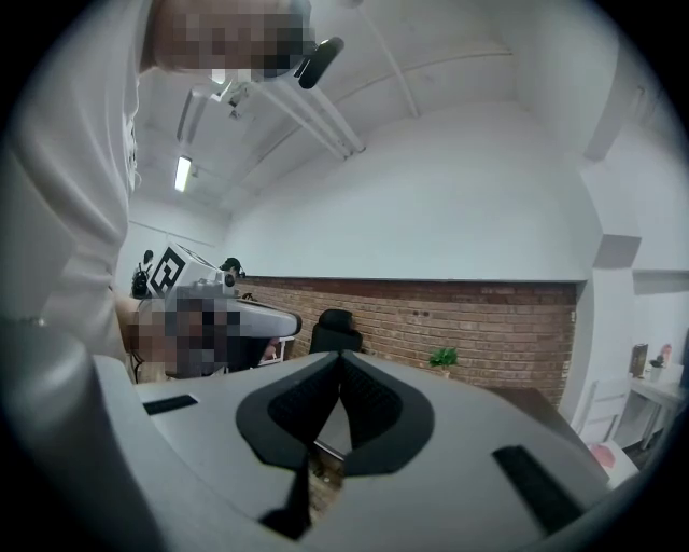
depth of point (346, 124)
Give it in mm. 1274 mm
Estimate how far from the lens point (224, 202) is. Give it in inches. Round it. 128 in
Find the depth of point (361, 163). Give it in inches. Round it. 58 in
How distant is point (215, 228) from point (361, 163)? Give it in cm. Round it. 409 cm
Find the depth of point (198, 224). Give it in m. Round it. 3.19 m
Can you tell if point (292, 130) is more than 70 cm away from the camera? yes
